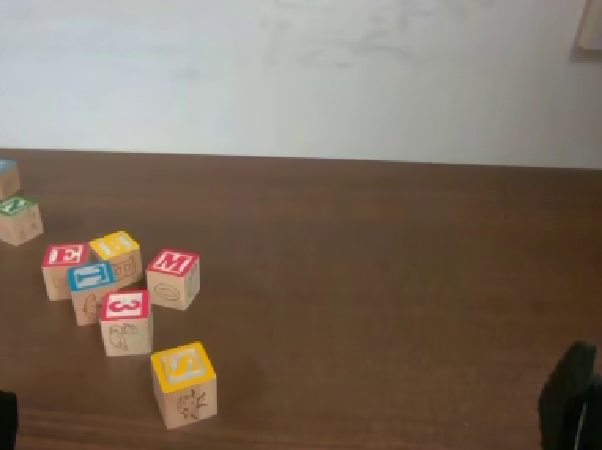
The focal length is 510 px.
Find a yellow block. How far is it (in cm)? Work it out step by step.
Pixel: (183, 368)
Edge pixels: (158, 374), (208, 360)
Size in pixels = sqrt((208 - 158)^2 + (374 - 360)^2) = 52 px
Real size ≈ 2.9 cm
Distance = focal length * real size / size in pixels = 510 * 2.9 / 52 = 28.4 cm
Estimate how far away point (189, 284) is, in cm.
37.5
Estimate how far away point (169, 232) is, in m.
0.472
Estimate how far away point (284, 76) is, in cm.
58.3
